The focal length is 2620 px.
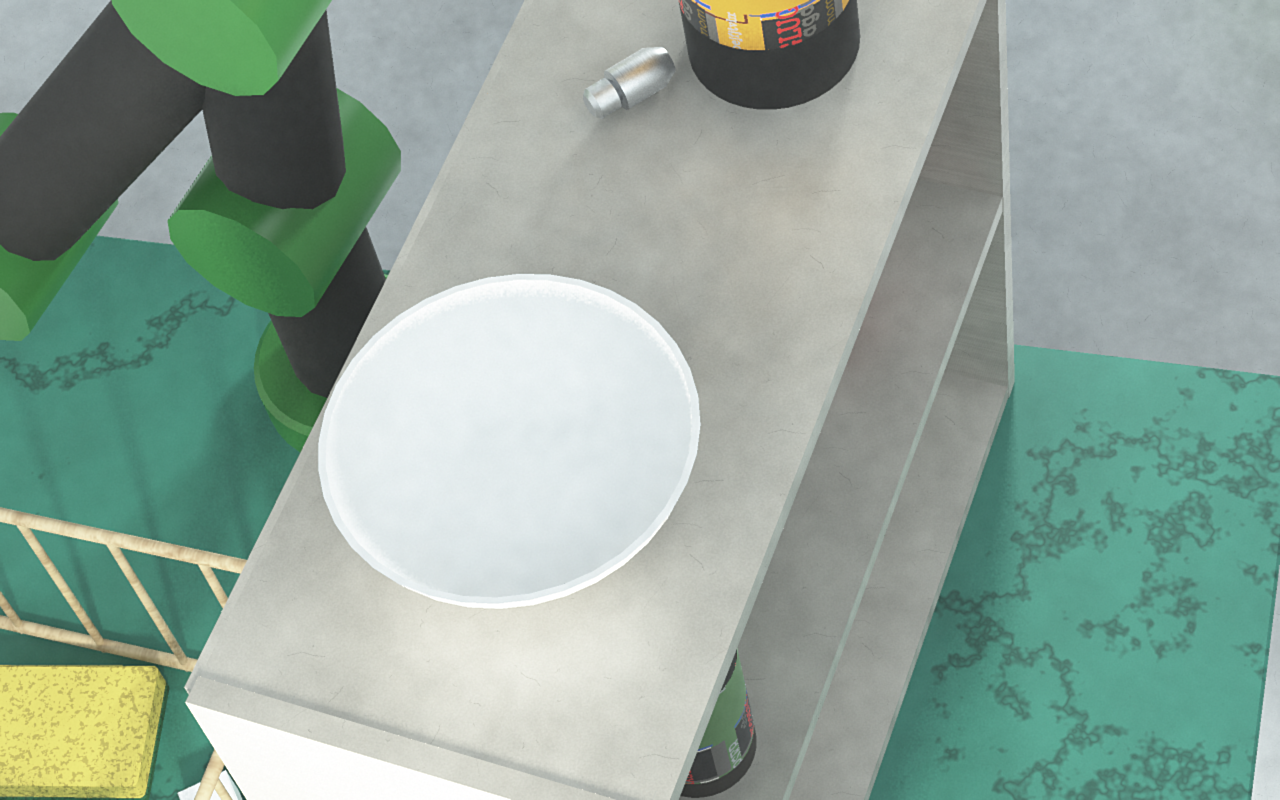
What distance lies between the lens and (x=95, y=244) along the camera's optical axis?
1.613 m

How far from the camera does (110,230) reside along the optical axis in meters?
2.619

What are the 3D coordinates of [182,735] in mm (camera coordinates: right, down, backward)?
(-248, 182, -1422)

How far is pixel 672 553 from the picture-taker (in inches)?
40.22

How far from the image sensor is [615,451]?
104.5 cm

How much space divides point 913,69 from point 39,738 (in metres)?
0.610

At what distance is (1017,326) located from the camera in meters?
2.416

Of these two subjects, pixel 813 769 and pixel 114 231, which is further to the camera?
pixel 114 231

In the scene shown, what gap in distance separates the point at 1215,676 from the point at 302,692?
1.817 feet

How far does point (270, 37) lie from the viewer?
1.156 metres

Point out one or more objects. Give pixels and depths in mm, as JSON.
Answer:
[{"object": "plug", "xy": [630, 81], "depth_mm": 1129}]

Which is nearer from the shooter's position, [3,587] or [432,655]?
[432,655]

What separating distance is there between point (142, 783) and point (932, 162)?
1.733 feet

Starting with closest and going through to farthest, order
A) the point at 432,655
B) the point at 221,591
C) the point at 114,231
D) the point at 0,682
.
1. the point at 432,655
2. the point at 221,591
3. the point at 0,682
4. the point at 114,231

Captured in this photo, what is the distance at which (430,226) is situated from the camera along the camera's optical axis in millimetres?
1123

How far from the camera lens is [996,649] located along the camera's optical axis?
4.544ft

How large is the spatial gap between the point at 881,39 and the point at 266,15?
0.270 meters

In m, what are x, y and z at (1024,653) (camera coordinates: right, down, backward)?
(0.203, 0.134, -1.381)
